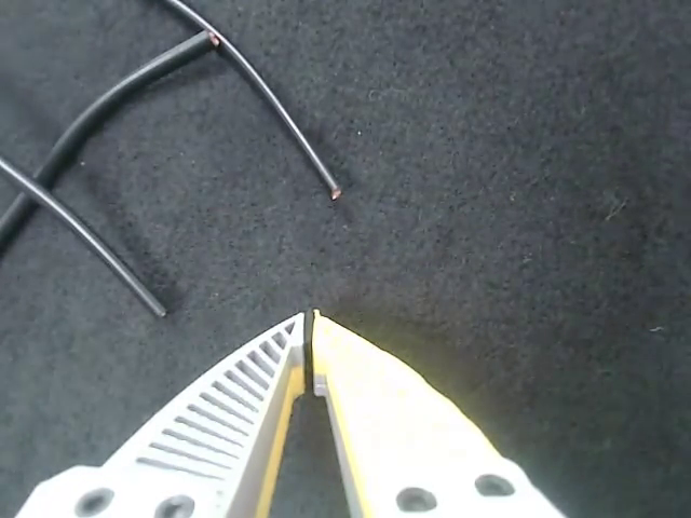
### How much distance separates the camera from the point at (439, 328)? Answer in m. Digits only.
0.134

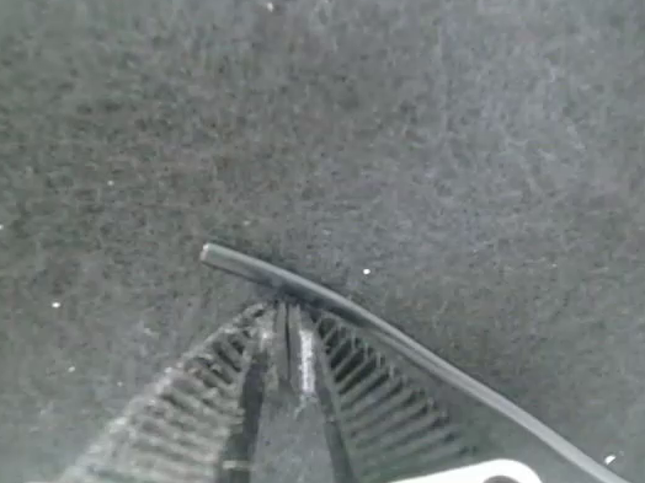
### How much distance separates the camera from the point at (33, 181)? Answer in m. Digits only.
0.106

